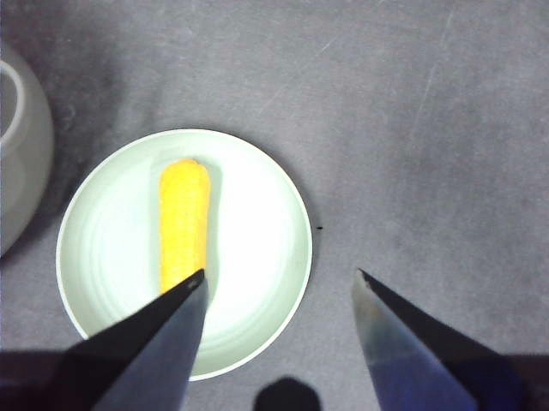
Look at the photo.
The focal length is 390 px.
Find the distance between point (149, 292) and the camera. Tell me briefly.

Somewhere near 32.3 cm.

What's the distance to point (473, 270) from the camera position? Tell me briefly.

34.5 cm from the camera.

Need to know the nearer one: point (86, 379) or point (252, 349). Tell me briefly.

Point (86, 379), I think.

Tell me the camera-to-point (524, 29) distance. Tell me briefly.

Roughly 40.4 cm.

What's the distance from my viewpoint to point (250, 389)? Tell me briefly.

Depth: 31.5 cm.

